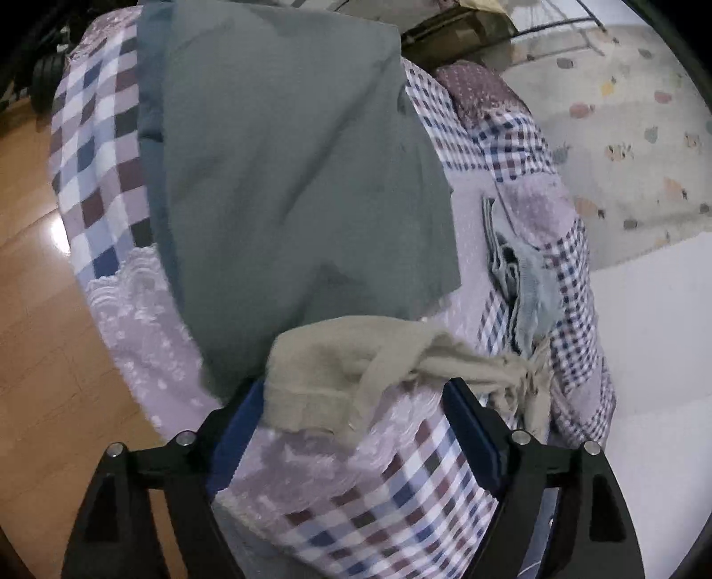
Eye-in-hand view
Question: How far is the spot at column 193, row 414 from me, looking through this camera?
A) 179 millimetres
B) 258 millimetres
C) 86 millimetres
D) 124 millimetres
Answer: D)

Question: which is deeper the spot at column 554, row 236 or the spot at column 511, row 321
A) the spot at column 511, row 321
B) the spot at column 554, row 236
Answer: B)

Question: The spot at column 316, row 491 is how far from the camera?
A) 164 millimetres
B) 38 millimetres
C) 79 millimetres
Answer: A)

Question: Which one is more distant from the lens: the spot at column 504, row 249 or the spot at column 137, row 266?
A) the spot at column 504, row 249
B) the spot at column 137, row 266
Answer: A)

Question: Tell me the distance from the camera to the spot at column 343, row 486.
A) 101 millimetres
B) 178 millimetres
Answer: B)

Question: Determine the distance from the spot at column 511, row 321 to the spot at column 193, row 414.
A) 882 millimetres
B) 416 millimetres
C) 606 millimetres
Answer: C)

